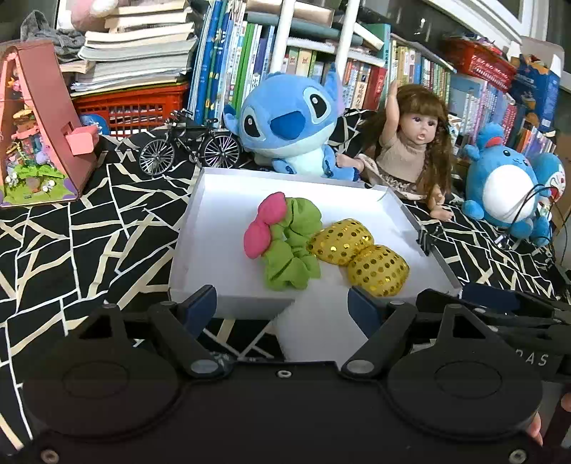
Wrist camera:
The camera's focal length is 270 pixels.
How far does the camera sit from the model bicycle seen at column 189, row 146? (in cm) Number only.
41.7
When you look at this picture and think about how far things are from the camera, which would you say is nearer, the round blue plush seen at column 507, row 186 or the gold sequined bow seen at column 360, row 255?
gold sequined bow
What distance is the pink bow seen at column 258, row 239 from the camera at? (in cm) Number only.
25.5
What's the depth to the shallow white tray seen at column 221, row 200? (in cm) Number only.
35.8
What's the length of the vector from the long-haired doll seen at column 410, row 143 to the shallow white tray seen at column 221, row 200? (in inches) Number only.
13.5
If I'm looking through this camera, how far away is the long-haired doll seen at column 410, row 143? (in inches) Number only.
16.9
